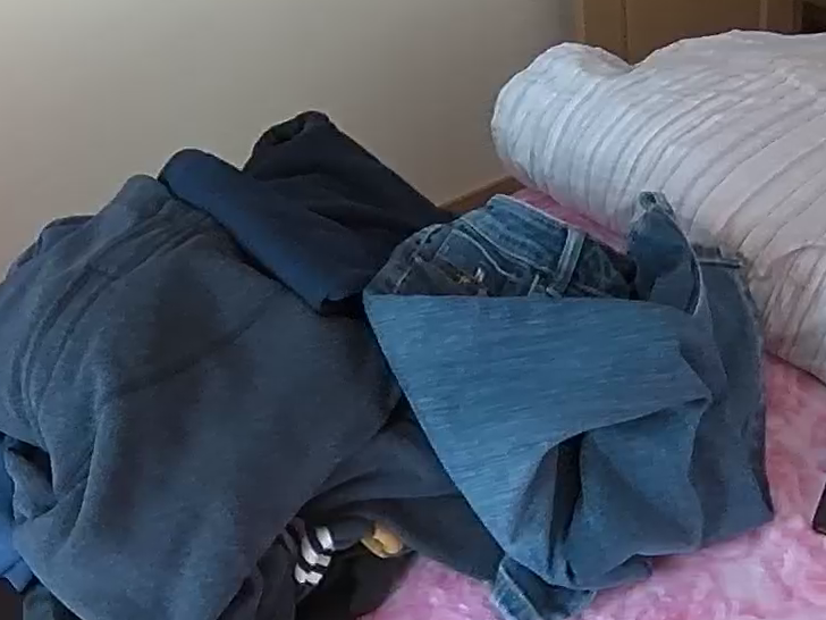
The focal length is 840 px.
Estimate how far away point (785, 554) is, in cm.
43.1
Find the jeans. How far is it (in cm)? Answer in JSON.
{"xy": [582, 390], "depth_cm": 38.6}
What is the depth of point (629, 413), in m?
0.388
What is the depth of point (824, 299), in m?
0.467
